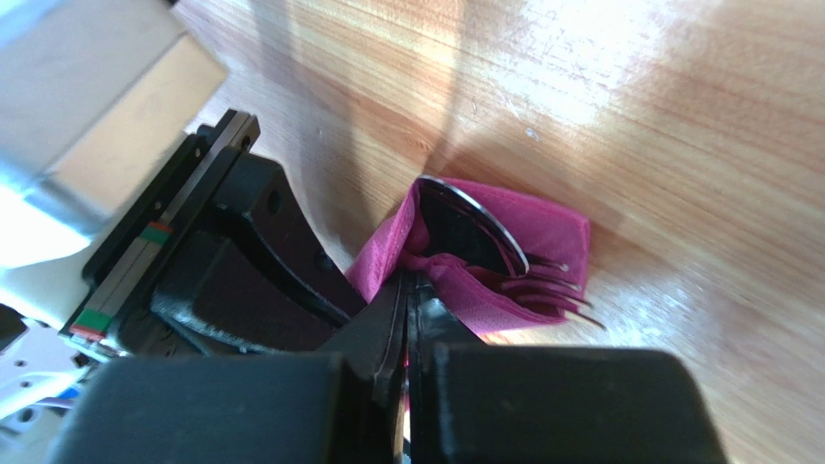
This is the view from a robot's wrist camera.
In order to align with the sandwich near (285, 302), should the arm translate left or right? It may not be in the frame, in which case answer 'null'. null
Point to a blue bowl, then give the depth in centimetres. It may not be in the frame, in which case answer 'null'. null
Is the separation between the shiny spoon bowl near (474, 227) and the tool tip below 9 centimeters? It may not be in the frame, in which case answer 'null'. Yes.
